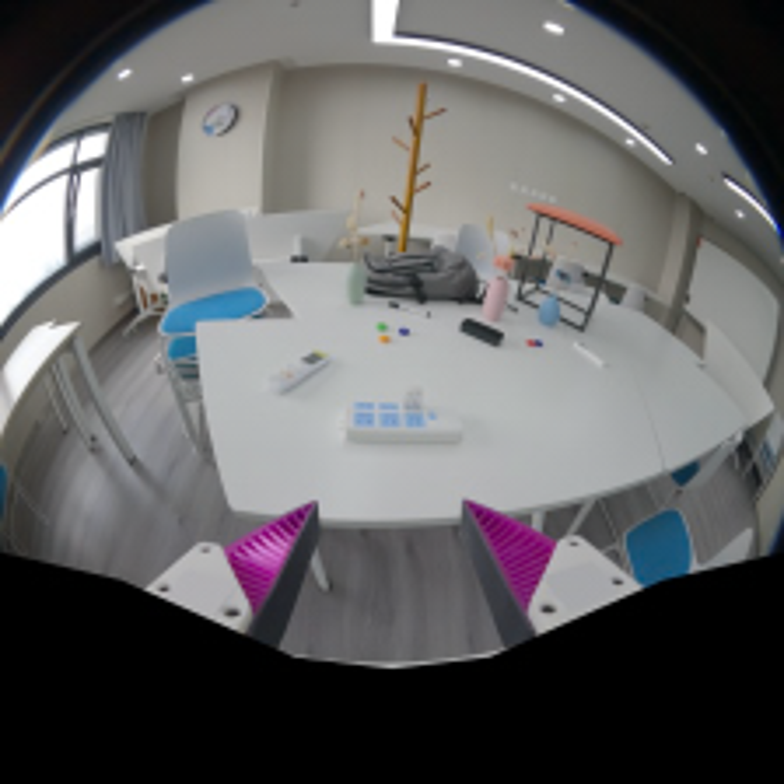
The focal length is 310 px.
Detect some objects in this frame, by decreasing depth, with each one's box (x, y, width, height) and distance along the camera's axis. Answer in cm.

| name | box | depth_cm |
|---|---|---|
| black metal frame stand | [518, 214, 94, 118] | 144.1 |
| blue chair | [158, 210, 112, 245] | 110.4 |
| gray backpack | [364, 245, 116, 59] | 106.4 |
| blue vase | [539, 294, 21, 32] | 104.8 |
| pink bottle | [483, 276, 25, 46] | 98.4 |
| green vase | [346, 259, 22, 45] | 95.1 |
| white remote control | [270, 350, 59, 42] | 68.7 |
| white remote control | [346, 402, 116, 42] | 54.0 |

